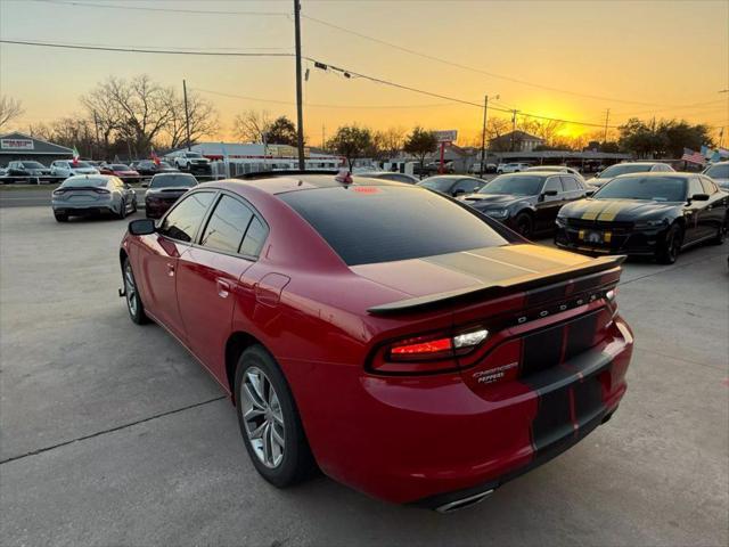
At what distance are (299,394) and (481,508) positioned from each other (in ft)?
3.50

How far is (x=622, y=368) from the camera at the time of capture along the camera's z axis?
90.4 inches

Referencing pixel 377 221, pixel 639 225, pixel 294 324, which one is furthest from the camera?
pixel 639 225

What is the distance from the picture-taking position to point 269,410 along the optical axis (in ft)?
7.70

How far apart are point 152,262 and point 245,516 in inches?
96.6

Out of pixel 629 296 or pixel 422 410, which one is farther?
pixel 629 296

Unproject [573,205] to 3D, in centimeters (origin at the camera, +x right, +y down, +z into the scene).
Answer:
(383, -124, 862)

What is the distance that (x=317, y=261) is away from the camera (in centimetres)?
220

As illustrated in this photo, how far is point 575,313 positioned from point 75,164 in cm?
4439

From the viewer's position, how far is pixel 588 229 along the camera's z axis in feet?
26.0

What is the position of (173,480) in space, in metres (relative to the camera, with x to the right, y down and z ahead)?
(-1.00, 1.09, 2.47)

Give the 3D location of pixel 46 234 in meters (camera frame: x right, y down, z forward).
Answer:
(-7.69, -0.95, 11.36)

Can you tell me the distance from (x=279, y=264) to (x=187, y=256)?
1.21m

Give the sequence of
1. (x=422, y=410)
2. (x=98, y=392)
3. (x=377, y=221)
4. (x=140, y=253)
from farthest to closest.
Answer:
(x=140, y=253)
(x=98, y=392)
(x=377, y=221)
(x=422, y=410)

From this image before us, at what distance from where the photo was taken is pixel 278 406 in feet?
7.37

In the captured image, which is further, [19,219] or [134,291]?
[19,219]

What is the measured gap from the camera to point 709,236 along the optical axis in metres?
9.38

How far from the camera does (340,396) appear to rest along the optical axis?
179 cm

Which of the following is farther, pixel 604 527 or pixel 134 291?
pixel 134 291

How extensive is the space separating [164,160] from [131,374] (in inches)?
2518

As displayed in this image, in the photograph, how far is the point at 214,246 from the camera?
2.98 metres

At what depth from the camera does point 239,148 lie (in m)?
53.1

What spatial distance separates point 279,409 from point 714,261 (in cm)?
903
